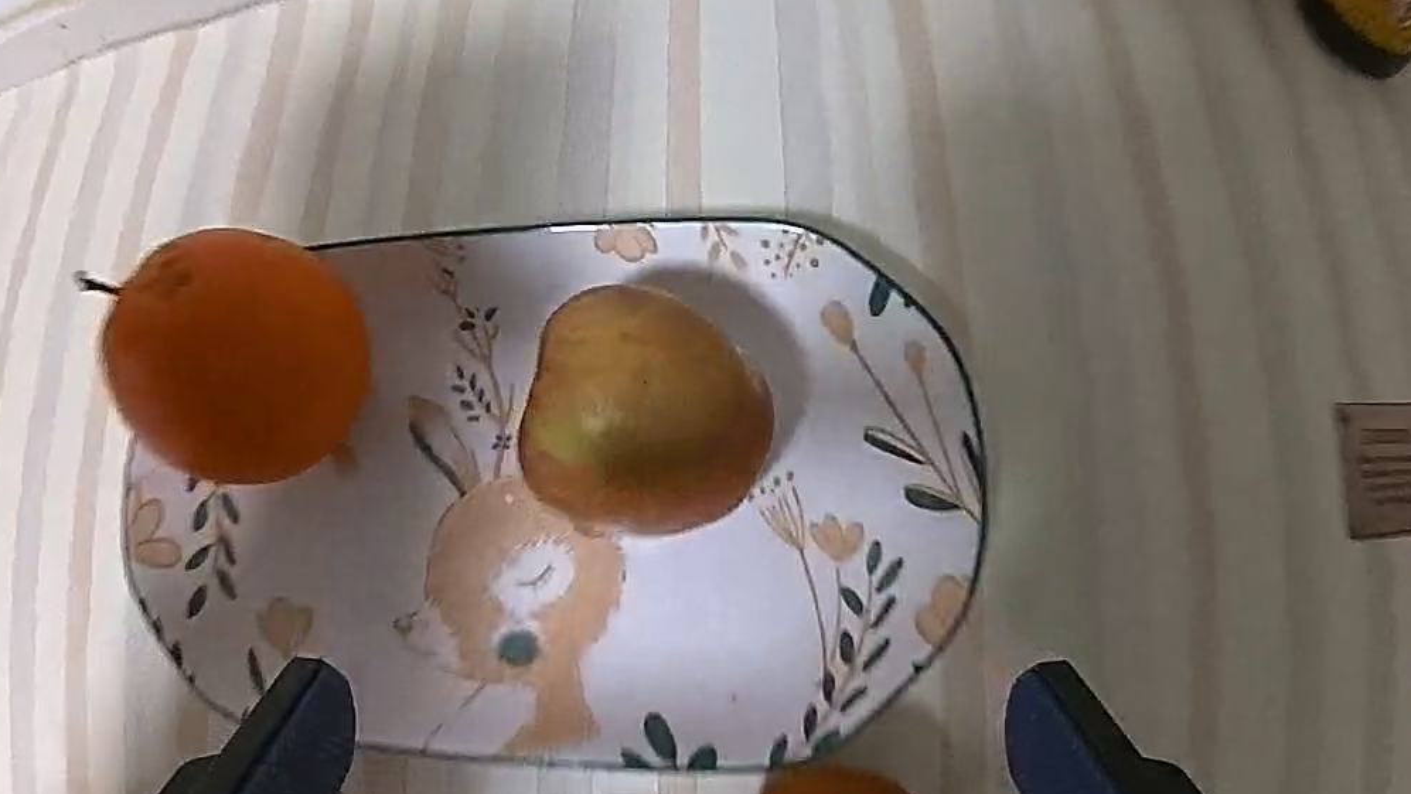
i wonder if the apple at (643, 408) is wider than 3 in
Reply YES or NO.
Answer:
NO
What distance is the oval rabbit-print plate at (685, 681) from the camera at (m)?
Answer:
approximately 0.246 m
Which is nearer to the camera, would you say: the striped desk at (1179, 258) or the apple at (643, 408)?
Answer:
the apple
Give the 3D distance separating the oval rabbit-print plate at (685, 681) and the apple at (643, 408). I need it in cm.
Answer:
approximately 8.5 cm
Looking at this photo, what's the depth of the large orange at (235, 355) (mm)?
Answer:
approximately 218 mm
